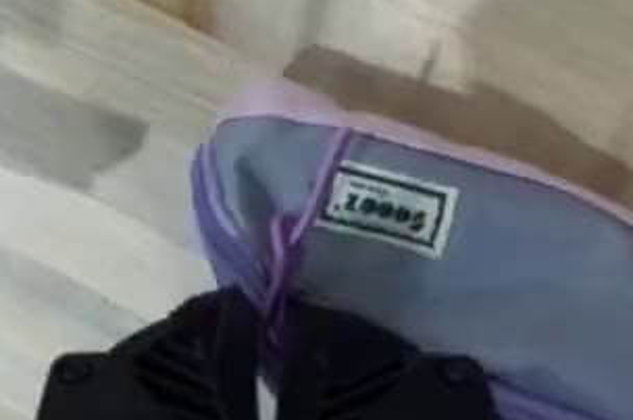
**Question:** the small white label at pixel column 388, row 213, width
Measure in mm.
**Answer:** 20 millimetres

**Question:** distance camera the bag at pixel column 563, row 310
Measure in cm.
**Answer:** 21.3 centimetres

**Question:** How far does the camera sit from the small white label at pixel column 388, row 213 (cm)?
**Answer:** 21.6 centimetres

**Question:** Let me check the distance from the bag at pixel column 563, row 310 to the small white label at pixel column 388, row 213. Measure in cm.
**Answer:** 5.6 centimetres

